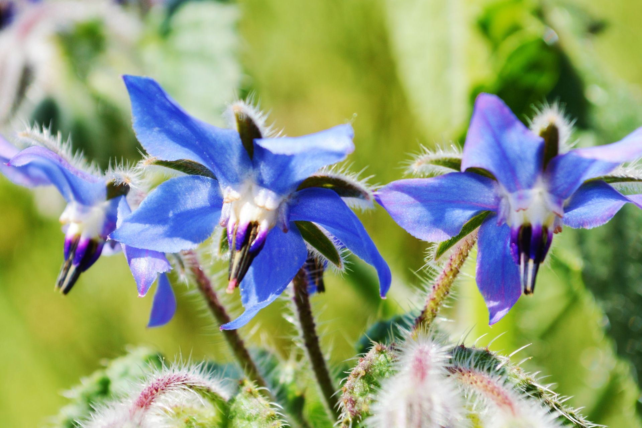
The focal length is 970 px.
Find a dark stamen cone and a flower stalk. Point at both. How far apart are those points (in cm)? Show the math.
Dark stamen cone: pixel (241, 256), depth ~ 8.0 cm
Flower stalk: pixel (314, 344), depth ~ 9.4 cm
Difference in the image plane ~ 1.1 cm
Depth difference = 9.4 - 8.0 = 1.4 cm
Total distance = sqrt(difference in the image plane**2 + depth difference**2) = sqrt(1.1**2 + 1.4**2) = 1.8 cm
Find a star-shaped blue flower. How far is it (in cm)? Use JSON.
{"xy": [241, 197], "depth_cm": 8.3}
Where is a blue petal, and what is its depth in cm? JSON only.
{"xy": [183, 132], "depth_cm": 8.0}
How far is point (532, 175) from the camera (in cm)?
7.9
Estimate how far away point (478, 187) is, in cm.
8.1
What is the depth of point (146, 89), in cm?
7.7
